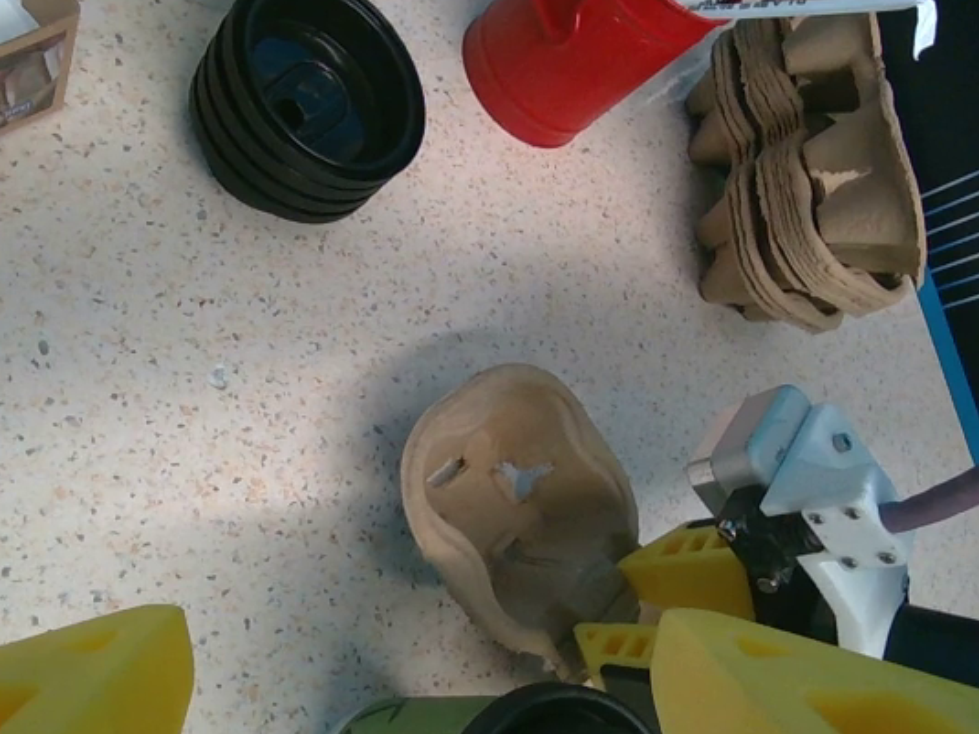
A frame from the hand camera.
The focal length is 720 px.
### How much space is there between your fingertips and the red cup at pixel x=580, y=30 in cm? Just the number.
33.2

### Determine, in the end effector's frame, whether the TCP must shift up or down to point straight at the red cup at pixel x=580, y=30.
up

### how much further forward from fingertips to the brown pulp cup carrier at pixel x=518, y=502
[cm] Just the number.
20.6

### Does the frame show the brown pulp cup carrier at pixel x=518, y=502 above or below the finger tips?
above

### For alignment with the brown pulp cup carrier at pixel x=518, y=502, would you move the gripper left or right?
right

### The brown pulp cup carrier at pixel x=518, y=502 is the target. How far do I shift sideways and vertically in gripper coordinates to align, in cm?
right by 4.5, down by 13.0

